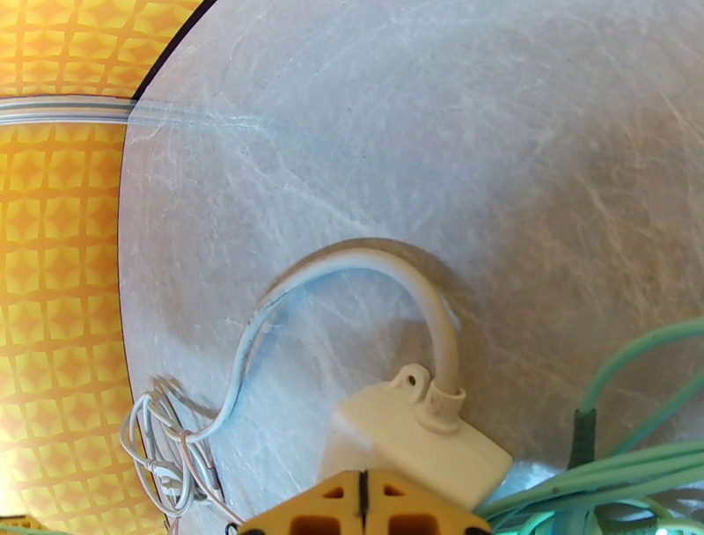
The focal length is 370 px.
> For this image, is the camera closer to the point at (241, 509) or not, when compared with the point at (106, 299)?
yes
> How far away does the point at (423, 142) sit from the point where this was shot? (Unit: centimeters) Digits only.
11.0
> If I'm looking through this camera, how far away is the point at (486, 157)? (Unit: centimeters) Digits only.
9.8
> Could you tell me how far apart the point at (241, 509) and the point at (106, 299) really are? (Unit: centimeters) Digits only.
38.9
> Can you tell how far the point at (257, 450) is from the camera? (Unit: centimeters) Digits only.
19.9
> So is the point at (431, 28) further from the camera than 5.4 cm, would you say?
yes
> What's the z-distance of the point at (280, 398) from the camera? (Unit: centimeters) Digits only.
17.4
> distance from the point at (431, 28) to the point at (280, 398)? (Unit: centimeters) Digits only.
17.3
